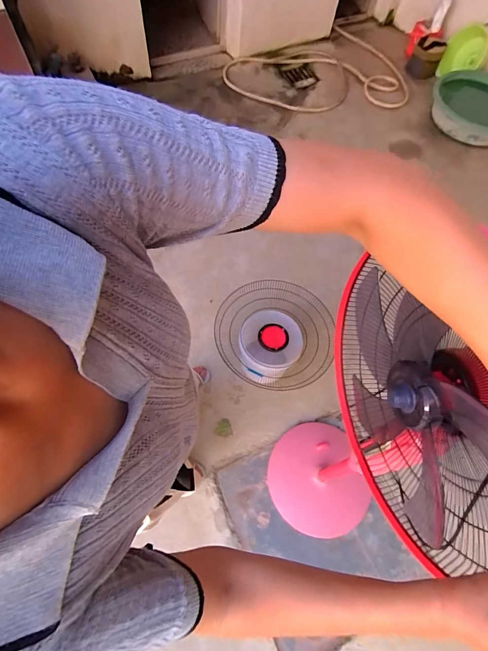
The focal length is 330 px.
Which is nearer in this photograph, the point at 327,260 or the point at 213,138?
the point at 213,138

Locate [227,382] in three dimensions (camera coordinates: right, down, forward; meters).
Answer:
(-0.079, 0.271, 1.550)

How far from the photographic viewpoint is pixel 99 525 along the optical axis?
0.22 m

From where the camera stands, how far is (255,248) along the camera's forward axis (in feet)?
6.21

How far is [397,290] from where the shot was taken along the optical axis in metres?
0.59

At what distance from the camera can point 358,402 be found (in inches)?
28.02

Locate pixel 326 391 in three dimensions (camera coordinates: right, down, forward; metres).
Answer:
(0.374, 0.298, 1.475)

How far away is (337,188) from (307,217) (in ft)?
0.10

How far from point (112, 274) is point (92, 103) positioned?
0.329ft

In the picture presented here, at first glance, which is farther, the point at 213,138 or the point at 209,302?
the point at 209,302

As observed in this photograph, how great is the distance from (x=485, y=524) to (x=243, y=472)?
3.279ft

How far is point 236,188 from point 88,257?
0.11 m

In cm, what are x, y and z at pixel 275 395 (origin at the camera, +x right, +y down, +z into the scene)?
(14.8, 32.8, 151.9)

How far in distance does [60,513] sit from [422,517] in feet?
1.89

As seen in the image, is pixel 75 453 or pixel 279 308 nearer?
pixel 75 453

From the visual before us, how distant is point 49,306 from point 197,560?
0.35m

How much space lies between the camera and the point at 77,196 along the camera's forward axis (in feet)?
0.60

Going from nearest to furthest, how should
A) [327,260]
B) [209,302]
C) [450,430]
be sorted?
[450,430] < [209,302] < [327,260]

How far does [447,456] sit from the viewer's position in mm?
489

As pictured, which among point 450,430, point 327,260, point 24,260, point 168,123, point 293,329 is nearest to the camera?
point 24,260

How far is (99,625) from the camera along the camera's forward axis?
22.8cm

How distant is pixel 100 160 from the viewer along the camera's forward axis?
18.1 centimetres

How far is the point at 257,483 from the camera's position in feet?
4.29
